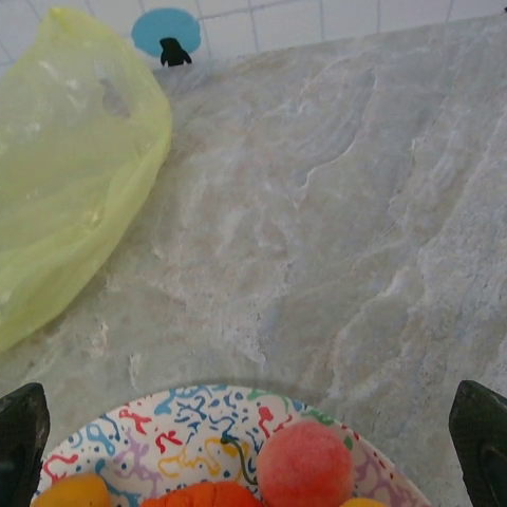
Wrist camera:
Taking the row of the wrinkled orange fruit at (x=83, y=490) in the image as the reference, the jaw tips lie above it.
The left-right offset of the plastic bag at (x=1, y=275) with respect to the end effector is 156 mm to the left.
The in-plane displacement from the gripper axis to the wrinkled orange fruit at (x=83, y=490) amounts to 76 mm to the left and 110 mm down.
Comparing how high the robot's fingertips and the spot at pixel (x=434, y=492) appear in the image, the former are higher.
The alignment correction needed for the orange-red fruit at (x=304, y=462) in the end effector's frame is 22 mm to the right and 69 mm down.
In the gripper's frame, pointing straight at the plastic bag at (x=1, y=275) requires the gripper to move down.
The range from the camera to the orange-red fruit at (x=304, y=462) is 159 mm.
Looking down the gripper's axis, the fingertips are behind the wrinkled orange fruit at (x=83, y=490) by 52 mm.
